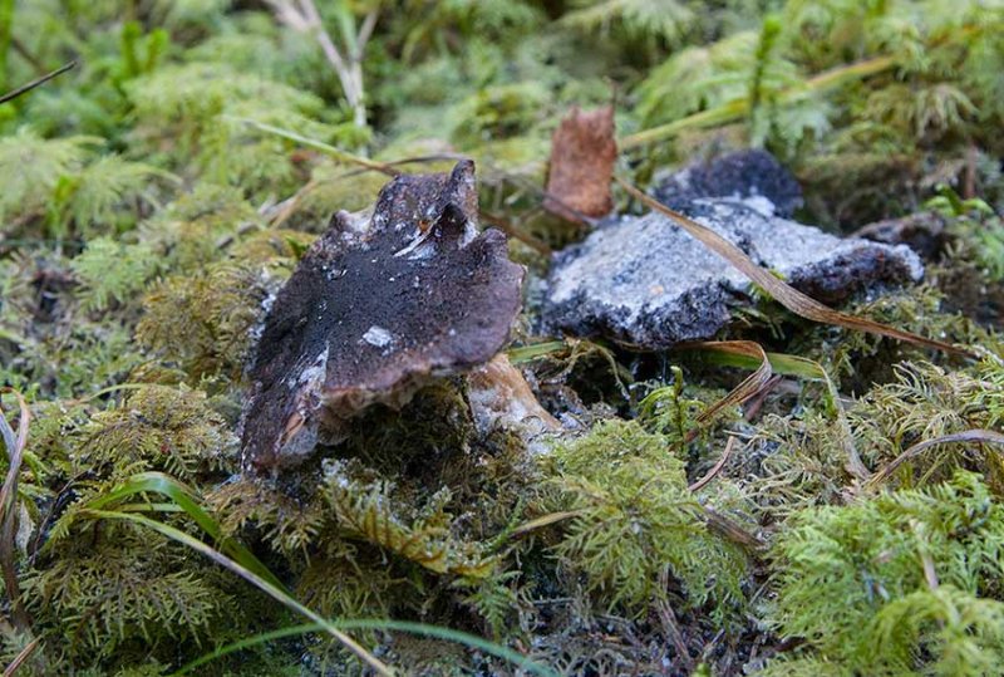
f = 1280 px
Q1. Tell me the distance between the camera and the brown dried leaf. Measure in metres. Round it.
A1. 0.33 meters

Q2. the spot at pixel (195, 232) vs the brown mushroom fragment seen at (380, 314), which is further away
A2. The spot at pixel (195, 232)

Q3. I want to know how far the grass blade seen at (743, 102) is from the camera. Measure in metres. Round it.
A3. 0.36 meters

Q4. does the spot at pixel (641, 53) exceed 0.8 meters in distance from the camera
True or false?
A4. False

